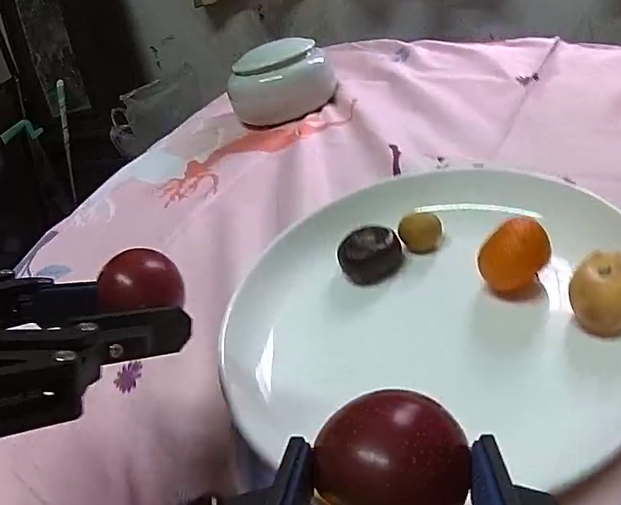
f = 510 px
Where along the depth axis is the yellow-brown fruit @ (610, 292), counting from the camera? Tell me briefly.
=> Roughly 226 millimeters from the viewpoint.
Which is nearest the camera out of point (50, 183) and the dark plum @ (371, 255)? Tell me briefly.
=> The dark plum @ (371, 255).
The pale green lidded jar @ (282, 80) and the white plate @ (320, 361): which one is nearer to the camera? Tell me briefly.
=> The white plate, by the look of it.
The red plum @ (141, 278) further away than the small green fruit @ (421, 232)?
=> No
